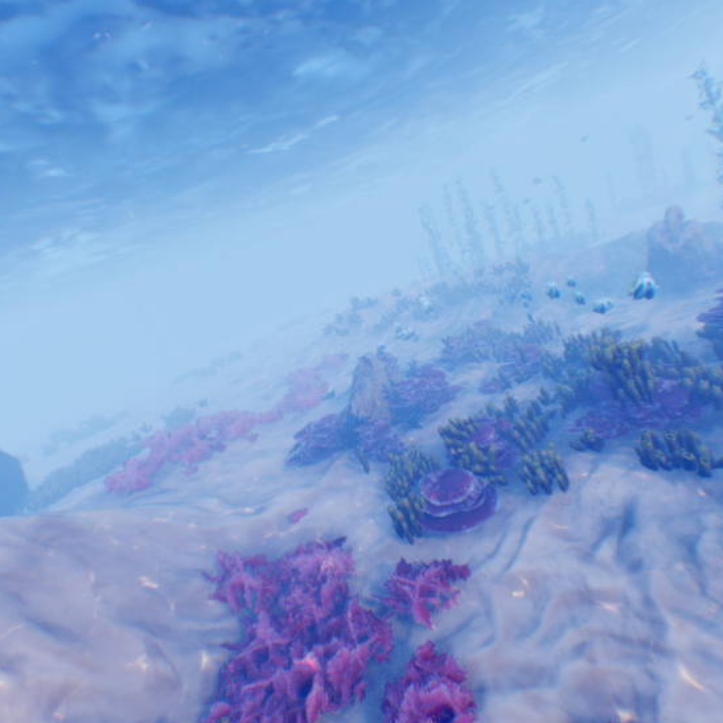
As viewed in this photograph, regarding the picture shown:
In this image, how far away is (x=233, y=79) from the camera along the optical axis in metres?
15.3

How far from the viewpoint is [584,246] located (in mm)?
31316

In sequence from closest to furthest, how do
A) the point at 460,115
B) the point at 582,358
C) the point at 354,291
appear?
the point at 582,358 < the point at 460,115 < the point at 354,291

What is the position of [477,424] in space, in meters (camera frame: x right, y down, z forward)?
(2.63, 1.42, 9.52)

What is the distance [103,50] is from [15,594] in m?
12.9

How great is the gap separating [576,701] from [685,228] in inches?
646

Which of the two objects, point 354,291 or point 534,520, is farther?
point 354,291

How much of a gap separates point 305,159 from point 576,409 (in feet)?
88.8

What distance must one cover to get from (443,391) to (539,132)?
69.7 meters

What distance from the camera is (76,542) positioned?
7240 millimetres

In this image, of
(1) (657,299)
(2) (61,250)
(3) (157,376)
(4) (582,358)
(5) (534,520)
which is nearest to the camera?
(5) (534,520)

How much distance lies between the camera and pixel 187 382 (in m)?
36.0

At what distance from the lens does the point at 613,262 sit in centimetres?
1880

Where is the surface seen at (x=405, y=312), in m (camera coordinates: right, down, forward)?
(2.71, -3.03, 25.97)

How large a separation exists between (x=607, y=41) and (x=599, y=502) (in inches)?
1355

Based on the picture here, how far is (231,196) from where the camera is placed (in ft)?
109

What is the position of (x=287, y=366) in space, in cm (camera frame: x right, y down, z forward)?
(-492, 33, 2835)

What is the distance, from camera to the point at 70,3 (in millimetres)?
9417

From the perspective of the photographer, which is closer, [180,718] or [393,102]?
[180,718]

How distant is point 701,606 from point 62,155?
22.3 meters

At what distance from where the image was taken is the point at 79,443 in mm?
28554

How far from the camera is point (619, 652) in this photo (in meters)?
5.26
